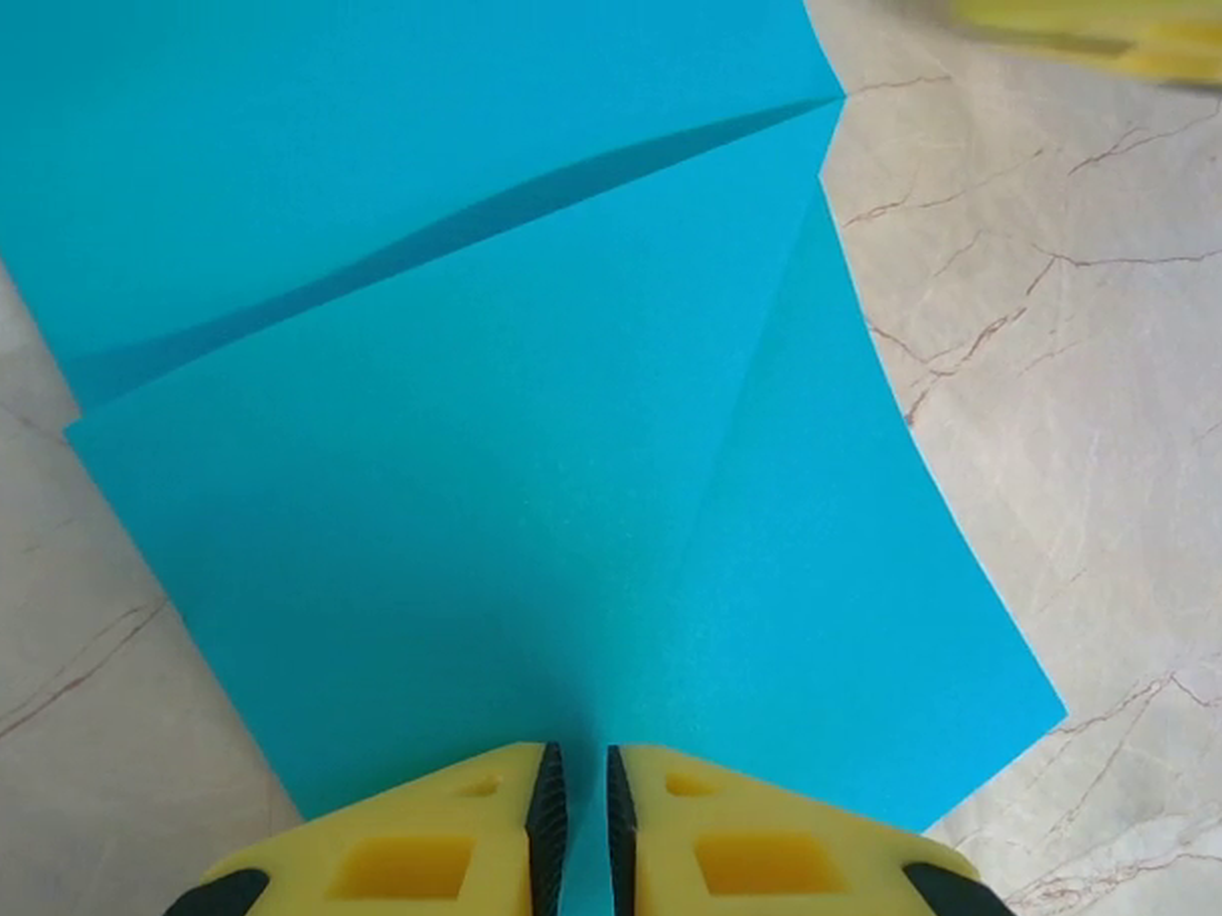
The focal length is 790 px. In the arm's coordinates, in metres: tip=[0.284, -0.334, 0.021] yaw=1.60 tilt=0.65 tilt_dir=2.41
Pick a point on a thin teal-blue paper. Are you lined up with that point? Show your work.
Thin teal-blue paper: at (578, 484)
Where the gripper would land if it went straight down: (575, 781)
Gap right in the picture ≈ 0.000 m
Gap up in the picture ≈ 0.036 m
Picture right, in the arm's axes = (cos(yaw), sin(yaw)) = (cos(1.60), sin(1.60)) = (-0.029, 1.000)
Picture up, in the arm's axes = (-sin(yaw), cos(yaw)) = (-1.000, -0.029)
Move = gap right × picture right + gap up × picture up = 0.000 × (-0.029, 1.000) + 0.036 × (-1.000, -0.029) = (-0.036, -0.001) m
Target = tip + move = (0.284, -0.334) + (-0.036, -0.001) = (0.248, -0.335) m
Length of the move = √((-0.036)² + (-0.001)²) = 0.036 m
Lined up (within 0.02 m)? 0.036 ≥ 0.02, so no
